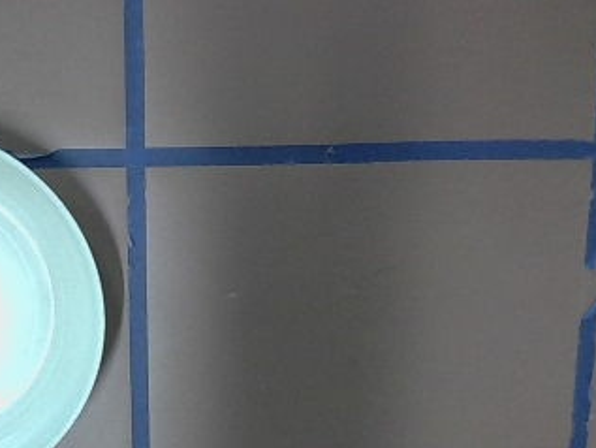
What depth does the camera see the spot at pixel (153,63) at? No need to be exact. Tell me briefly. Answer: I'd say 442 millimeters.
If you stretched a string from the spot at pixel (393,368) straight to the spot at pixel (499,302), how long would it be? No need to be exact. Tell me briefly. Answer: roughly 65 millimeters
Can you tell if the spot at pixel (375,208) is more than 900 millimeters away from the camera? True or false? Answer: False.
What's the z-distance of the spot at pixel (393,368) from the camera? No need to be exact. Tell me briefly. Answer: About 478 millimeters.
